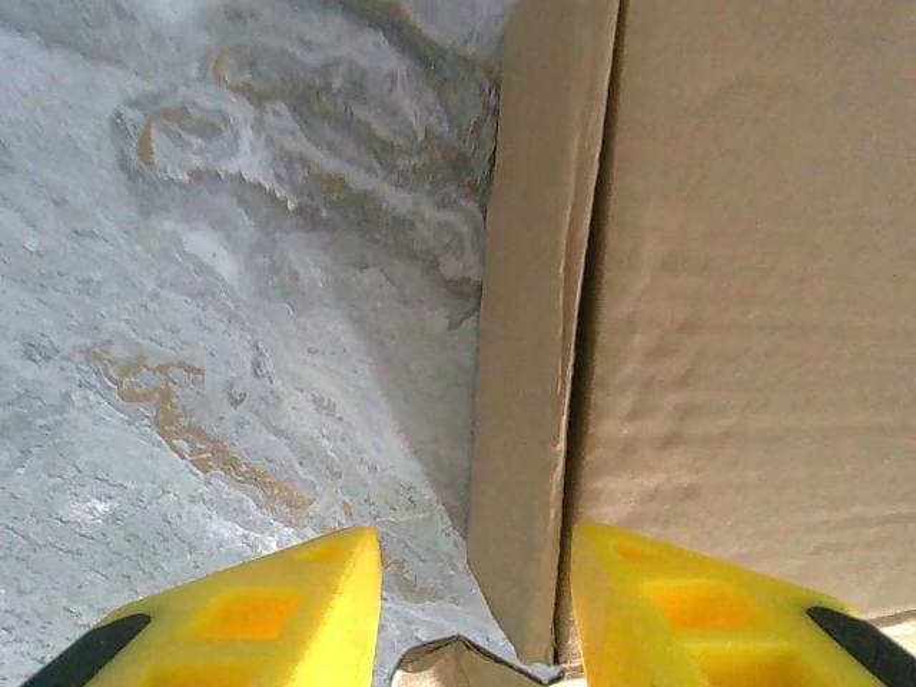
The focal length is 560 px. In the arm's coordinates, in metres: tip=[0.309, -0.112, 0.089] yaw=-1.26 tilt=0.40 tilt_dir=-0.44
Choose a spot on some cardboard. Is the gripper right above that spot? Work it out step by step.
Cardboard: at (697, 371)
Going straight down, the gripper lands at: (400, 422)
Error right in the picture: about 0.065 m
Error up in the picture: about 0.021 m
Picture right, in the arm's axes = (cos(yaw), sin(yaw)) = (cos(-1.26), sin(-1.26)) = (0.306, -0.952)
Picture up, in the arm's axes = (-sin(yaw), cos(yaw)) = (0.952, 0.306)
Move = error right * picture right + error up * picture up = 0.065 * (0.306, -0.952) + 0.021 * (0.952, 0.306) = (0.040, -0.055) m
New position = tip + move = (0.309, -0.112) + (0.040, -0.055) = (0.349, -0.167) m
Length of the move = sqrt(0.040^2 + (-0.055)^2) = 0.068 m
Lined up (within 0.02 m)? 0.068 >= 0.02, so no
